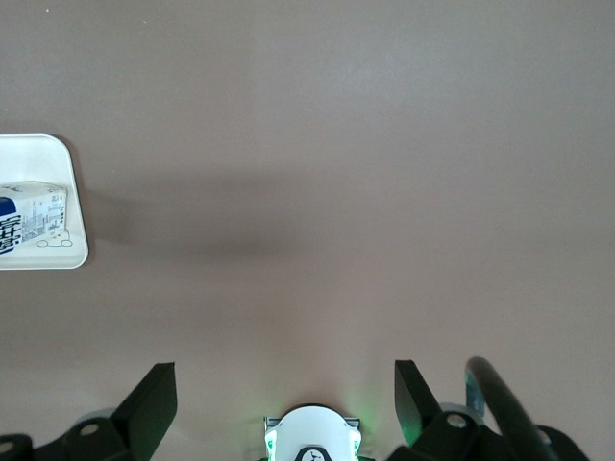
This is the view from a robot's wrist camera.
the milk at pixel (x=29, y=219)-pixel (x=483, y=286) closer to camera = milk at pixel (x=29, y=219)
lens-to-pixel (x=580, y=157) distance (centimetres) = 57.6
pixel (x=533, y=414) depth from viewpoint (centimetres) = 72.3
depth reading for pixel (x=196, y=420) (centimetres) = 72.9
